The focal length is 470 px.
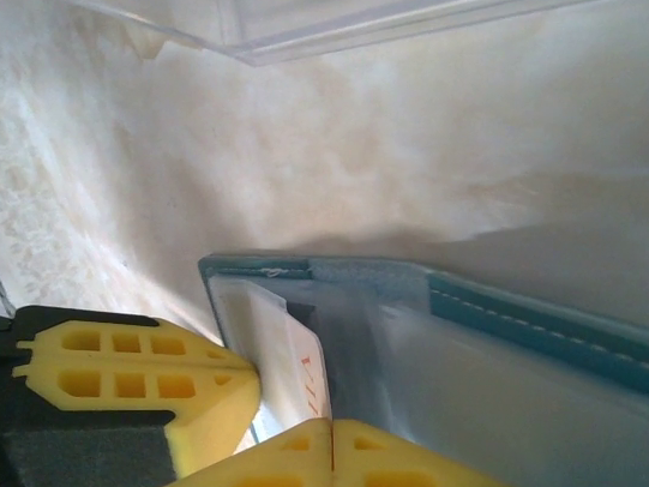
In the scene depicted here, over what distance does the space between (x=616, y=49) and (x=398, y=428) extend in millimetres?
88

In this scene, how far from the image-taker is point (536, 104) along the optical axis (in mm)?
69

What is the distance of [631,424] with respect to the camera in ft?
0.23

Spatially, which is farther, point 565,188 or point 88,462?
point 88,462

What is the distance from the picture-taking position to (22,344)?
0.12 meters

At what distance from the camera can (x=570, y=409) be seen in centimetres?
7.8

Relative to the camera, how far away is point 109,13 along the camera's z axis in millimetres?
150

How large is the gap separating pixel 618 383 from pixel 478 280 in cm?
2.8

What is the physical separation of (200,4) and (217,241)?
6.8 cm

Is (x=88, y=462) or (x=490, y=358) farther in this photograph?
(x=88, y=462)

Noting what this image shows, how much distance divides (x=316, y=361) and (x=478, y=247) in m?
0.05

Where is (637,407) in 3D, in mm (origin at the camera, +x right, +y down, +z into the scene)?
(48, 25, 70)

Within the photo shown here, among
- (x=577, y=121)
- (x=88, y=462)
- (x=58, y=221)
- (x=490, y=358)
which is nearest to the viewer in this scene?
(x=577, y=121)

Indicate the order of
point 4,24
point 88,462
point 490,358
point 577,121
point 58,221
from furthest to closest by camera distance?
1. point 58,221
2. point 4,24
3. point 88,462
4. point 490,358
5. point 577,121

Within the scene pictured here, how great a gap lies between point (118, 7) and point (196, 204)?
2.46 inches

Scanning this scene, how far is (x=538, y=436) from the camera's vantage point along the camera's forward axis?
8.4cm

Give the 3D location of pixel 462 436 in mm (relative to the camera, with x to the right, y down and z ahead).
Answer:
(29, 41, 97)

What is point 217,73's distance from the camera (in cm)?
12.1

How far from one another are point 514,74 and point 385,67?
0.02m

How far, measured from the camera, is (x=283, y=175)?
0.384 feet

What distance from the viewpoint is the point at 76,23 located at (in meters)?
0.17

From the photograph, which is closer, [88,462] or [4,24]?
[88,462]

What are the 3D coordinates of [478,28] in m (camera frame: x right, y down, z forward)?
(0.023, -0.032, 0.072)
